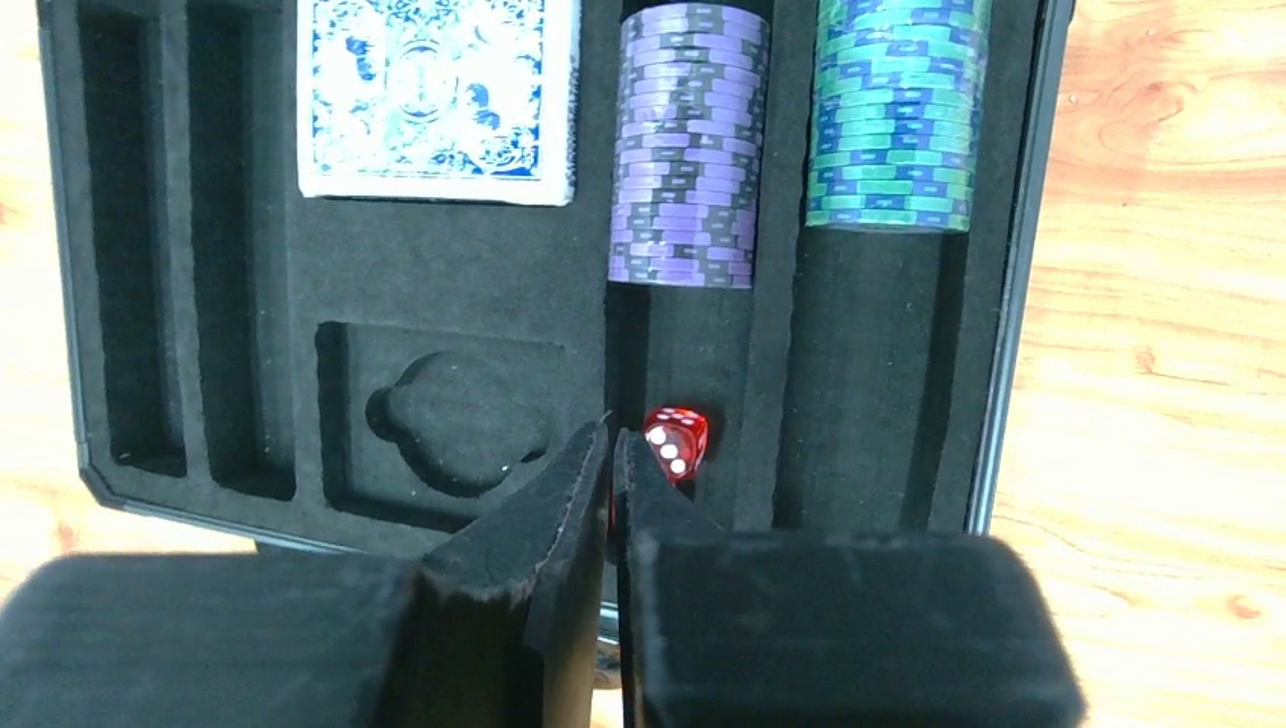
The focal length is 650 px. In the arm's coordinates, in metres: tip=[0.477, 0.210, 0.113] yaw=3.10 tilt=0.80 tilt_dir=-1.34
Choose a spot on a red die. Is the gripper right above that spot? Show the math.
Red die: pixel (677, 428)
Where the gripper would land: (671, 394)
Error right in the image ≈ 0.004 m
Error up in the image ≈ -0.008 m
Image right, in the arm's axes = (cos(yaw), sin(yaw)) = (cos(3.10), sin(3.10)) = (-0.999, 0.042)
Image up, in the arm's axes = (-sin(yaw), cos(yaw)) = (-0.042, -0.999)
Move = error right * image right + error up * image up = 0.004 * (-0.999, 0.042) + (-0.008) * (-0.042, -0.999) = (-0.004, 0.008) m
Target = tip + move = (0.477, 0.210) + (-0.004, 0.008) = (0.473, 0.218) m
Length of the move = sqrt((-0.004)^2 + 0.008^2) = 0.009 m
Lined up (within 0.02 m)? 0.009 < 0.02, so yes
